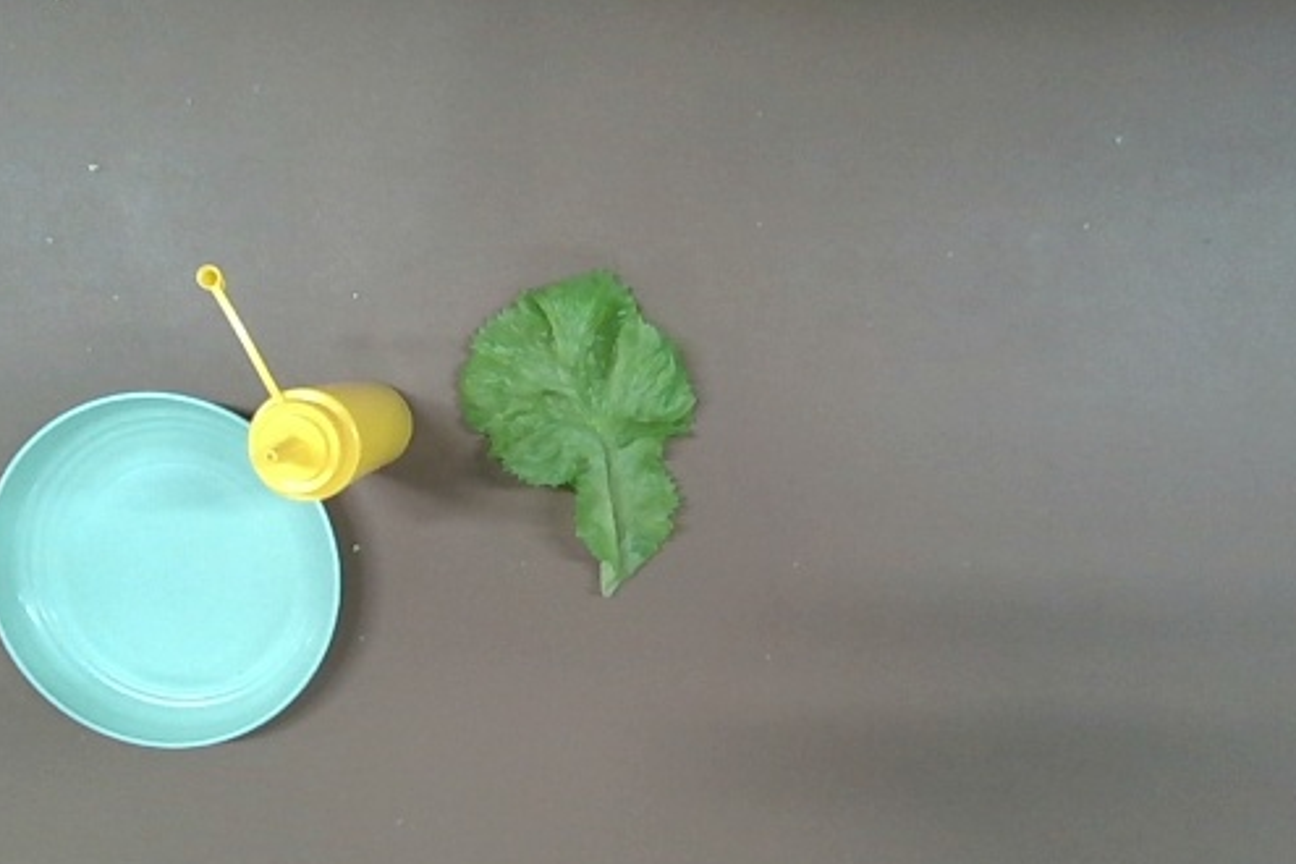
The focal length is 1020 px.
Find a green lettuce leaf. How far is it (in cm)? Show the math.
Position in the image: (574, 386)
Edge pixels: (509, 307), (674, 514)
Size in the image = sqrt((674 - 509)^2 + (514 - 307)^2) = 265 px
True size ≈ 14.2 cm
Distance from the camera = focal length * true size / size in the image = 1020 * 14.2 / 265 = 54.7 cm
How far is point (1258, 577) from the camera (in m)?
0.561
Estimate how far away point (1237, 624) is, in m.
0.565
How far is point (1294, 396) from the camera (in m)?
0.544
